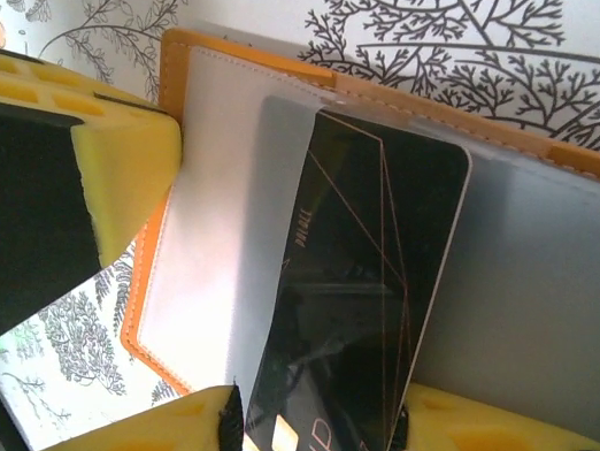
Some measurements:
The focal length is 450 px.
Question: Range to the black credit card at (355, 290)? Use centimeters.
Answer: approximately 8.4 centimeters

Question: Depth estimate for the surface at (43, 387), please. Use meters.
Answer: approximately 0.237 meters

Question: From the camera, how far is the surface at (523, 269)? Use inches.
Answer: approximately 2.8 inches

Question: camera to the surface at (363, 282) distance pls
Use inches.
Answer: approximately 3.2 inches

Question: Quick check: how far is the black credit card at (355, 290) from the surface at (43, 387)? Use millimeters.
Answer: approximately 225 millimeters

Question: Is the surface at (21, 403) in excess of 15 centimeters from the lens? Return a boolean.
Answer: true

